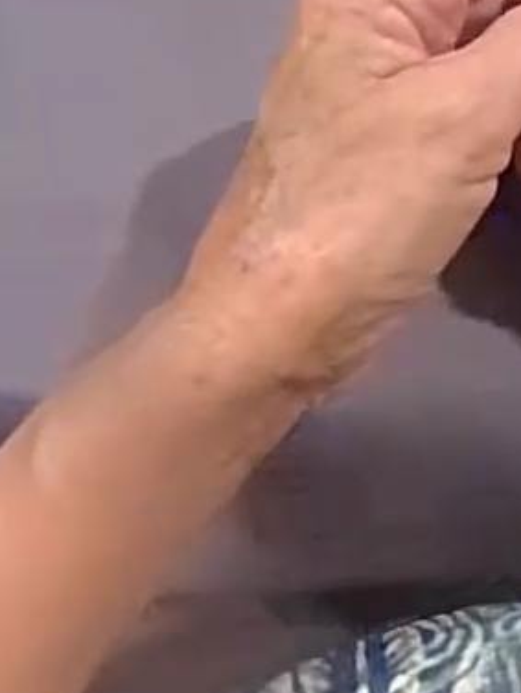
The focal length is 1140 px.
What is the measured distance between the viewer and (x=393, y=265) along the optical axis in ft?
0.720

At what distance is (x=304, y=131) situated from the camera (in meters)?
0.223

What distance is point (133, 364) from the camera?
233 millimetres

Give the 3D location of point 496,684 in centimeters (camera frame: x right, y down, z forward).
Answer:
(6.4, 9.1, 30.7)

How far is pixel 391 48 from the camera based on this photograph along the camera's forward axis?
9.00 inches

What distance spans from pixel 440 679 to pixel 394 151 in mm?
167

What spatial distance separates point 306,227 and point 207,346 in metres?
0.031

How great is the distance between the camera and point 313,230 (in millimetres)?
219

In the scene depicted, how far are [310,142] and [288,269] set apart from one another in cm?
2.6

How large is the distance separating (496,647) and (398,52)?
0.179 m

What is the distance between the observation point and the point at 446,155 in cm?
21.7

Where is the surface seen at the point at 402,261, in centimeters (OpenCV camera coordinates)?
(2.8, -1.7, 22.0)

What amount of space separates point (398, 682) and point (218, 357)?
0.142m

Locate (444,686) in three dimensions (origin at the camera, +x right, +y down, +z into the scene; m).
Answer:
(0.051, 0.094, 0.315)

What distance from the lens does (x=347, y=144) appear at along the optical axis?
219mm

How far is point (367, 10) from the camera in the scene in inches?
9.16

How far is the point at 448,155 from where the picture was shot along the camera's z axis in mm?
217
